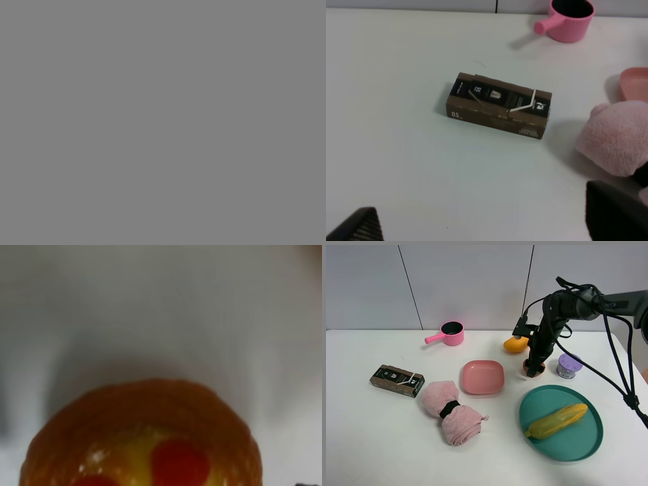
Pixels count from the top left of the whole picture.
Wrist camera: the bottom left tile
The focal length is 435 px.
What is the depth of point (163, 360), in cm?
13.1
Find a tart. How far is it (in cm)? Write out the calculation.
Location: (140, 482)
Edge pixels: (20, 479), (261, 479)
Size in the image = 261 - 20 = 241 px
Real size ~ 6.7 cm
Depth = focal length * real size / size in the image = 435 * 6.7 / 241 = 12.1 cm
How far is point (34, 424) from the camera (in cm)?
13.2
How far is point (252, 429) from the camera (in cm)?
14.0
